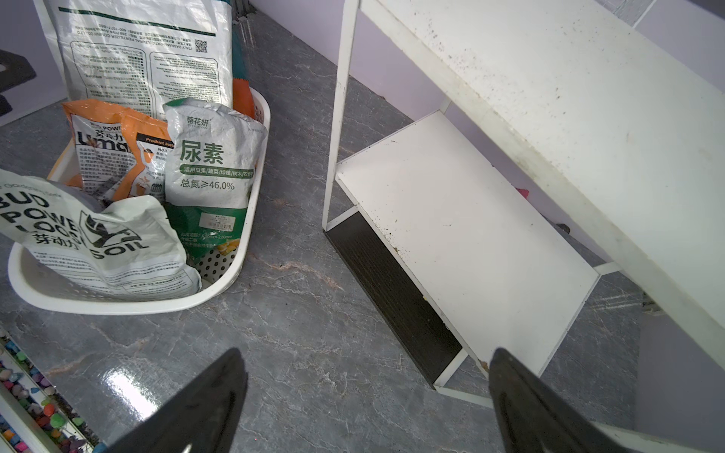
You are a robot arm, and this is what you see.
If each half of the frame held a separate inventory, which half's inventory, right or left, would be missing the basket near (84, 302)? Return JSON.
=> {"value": "right"}
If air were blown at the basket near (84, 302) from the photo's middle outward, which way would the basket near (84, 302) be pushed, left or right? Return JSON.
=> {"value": "left"}
